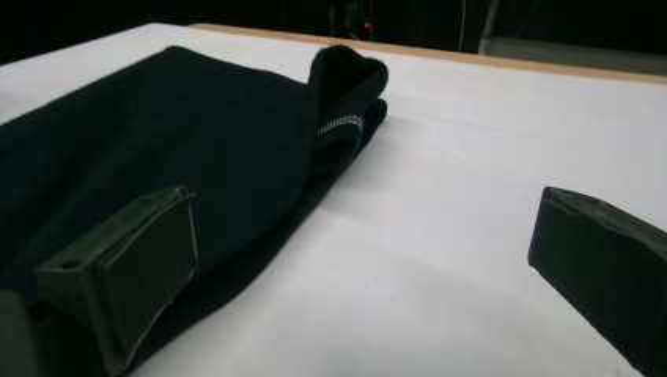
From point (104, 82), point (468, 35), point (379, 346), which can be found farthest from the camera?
point (468, 35)

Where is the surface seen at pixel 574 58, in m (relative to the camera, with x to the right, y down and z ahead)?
(0.971, -0.522, 1.353)

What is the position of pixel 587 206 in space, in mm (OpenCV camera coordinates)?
(61, 4, 81)

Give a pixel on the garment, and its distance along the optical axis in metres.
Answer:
(159, 142), 0.239 metres

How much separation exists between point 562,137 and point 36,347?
30.8 cm

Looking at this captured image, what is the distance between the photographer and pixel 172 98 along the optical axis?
28.5cm

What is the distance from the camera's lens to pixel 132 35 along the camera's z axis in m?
0.550

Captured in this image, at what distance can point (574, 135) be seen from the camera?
10.20 inches

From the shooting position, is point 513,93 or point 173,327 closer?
point 173,327

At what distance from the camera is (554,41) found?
56.96 inches

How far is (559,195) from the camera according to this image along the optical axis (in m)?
0.086

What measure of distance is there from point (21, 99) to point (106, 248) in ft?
1.391

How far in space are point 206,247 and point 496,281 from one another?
14.3 centimetres

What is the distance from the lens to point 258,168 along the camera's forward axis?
0.226 metres

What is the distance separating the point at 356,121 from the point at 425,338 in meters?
0.128

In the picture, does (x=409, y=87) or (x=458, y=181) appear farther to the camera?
(x=409, y=87)

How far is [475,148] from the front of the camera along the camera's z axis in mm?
251

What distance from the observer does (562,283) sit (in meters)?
0.084
